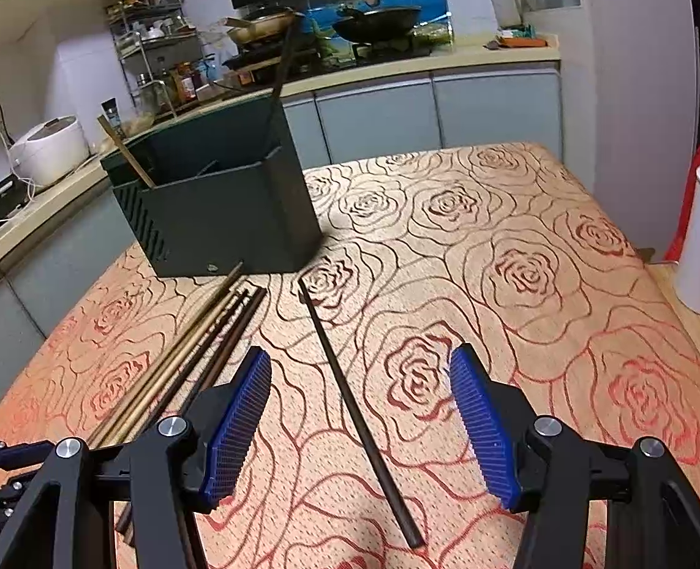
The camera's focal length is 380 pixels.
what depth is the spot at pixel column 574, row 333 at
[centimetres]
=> 22.1 cm
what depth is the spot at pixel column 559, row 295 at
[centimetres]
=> 25.2 cm
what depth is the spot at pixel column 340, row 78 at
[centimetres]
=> 101.1 cm
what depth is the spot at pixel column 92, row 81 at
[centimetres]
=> 104.3 cm
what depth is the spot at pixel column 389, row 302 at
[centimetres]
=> 29.5 cm
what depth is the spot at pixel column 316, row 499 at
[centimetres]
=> 17.9 cm
